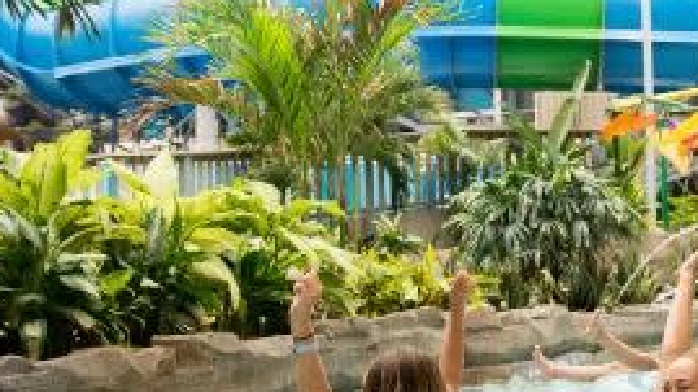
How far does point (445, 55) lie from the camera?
584 inches

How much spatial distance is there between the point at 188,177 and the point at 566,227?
394 centimetres

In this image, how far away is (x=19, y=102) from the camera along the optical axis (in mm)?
24691

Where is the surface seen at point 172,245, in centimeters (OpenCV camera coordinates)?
(-88, 24, 644)

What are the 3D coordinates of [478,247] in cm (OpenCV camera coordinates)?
(110, 44, 1089)

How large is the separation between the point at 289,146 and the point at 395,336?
245cm

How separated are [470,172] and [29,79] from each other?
22.9ft

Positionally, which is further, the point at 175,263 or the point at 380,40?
the point at 380,40

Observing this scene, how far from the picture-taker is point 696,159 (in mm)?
19296

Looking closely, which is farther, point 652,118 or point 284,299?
point 652,118

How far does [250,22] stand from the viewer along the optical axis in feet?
30.1

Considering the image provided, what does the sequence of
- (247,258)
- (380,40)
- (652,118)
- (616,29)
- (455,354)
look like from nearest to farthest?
(455,354), (247,258), (380,40), (652,118), (616,29)

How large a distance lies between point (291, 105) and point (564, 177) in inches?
107

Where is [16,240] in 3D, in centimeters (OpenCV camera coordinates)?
(-143, 19, 562)

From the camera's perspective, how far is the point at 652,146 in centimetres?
1284

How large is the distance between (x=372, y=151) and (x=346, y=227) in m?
0.67

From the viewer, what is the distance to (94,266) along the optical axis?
5.80m

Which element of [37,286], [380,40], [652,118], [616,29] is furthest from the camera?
[616,29]

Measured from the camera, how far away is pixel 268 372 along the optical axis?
260 inches

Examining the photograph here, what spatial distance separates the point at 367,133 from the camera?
34.6ft

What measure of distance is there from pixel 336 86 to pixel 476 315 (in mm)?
2113

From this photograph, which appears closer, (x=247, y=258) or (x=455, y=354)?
(x=455, y=354)

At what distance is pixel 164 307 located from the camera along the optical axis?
642 cm
